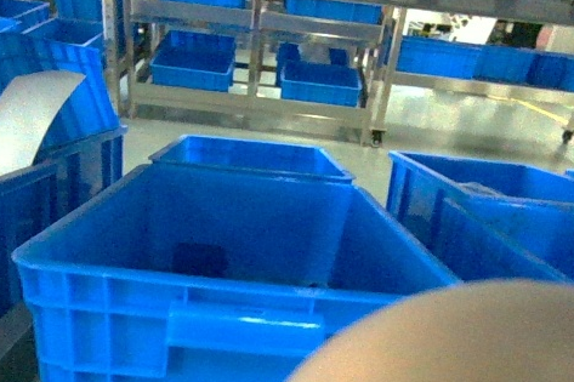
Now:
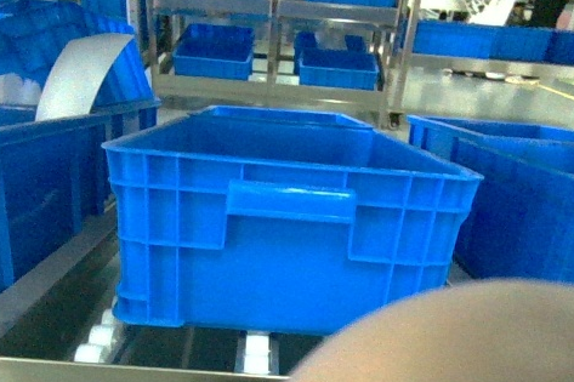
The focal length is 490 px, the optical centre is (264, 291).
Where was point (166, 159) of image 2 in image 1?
[92, 278]
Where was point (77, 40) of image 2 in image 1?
[22, 78]
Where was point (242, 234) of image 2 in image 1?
[188, 360]
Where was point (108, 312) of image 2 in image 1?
out of view
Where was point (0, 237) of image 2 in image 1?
out of view
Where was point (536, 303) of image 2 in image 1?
on the gripper
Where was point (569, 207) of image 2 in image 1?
hidden
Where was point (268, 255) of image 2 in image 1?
out of view
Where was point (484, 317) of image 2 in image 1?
on the gripper
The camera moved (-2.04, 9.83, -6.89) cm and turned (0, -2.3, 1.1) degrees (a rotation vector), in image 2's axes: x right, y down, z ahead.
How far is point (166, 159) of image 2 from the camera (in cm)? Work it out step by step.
In image 1: (92, 278)
Lens distortion: small
Corrected for the turn = (92, 278) rotated by (0, 2.3, -1.1) degrees = (114, 281)
Disparity in y = 281 − 159 = 122 px
Pixels from centre = 281 − 291 = -10 px
Depth = (focal length × move down − pixels from centre × move ahead) ÷ disparity = (490 × 9.83 − (-10) × (-6.89)) ÷ 122 = (4816.7 − 68.9) ÷ 122 = 4747.8 ÷ 122 = 38.9 cm
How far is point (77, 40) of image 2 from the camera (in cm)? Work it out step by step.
In image 1: (22, 78)
Lens distortion: small
Corrected for the turn = (22, 78) rotated by (0, 2.3, -1.1) degrees = (42, 86)
Disparity in y = 86 − 40 = 46 px
Pixels from centre = 86 − 291 = -205 px
Depth = (focal length × move down − pixels from centre × move ahead) ÷ disparity = (490 × 9.83 − (-205) × (-6.89)) ÷ 46 = (4816.7 − 1412.45) ÷ 46 = 3404.25 ÷ 46 = 74.0 cm
